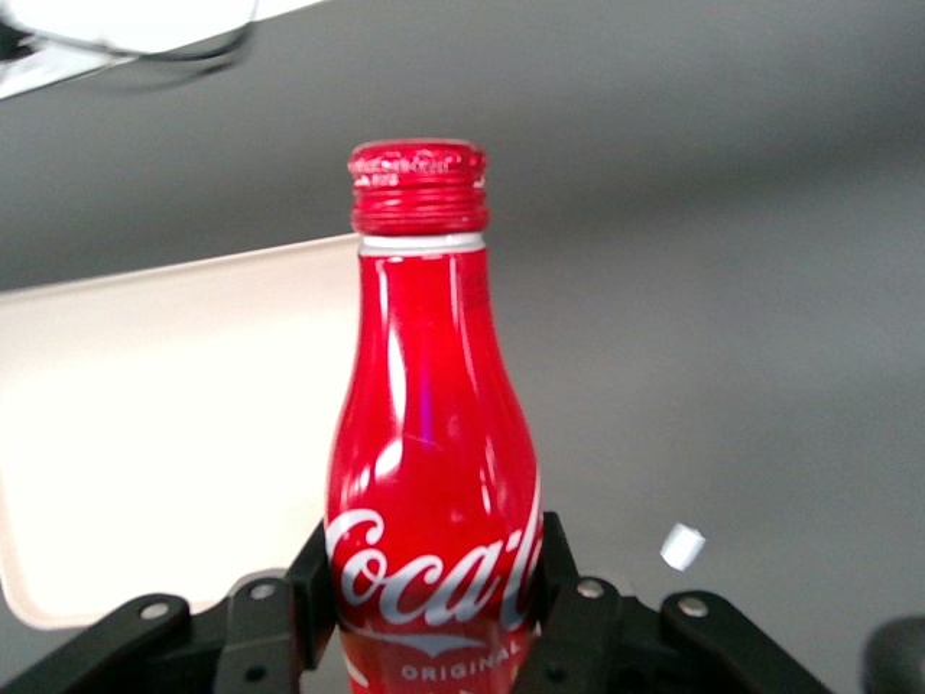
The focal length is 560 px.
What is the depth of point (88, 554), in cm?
43.5
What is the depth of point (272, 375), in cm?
41.0
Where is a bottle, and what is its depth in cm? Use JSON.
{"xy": [431, 512], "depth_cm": 10.2}
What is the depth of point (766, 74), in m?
0.361
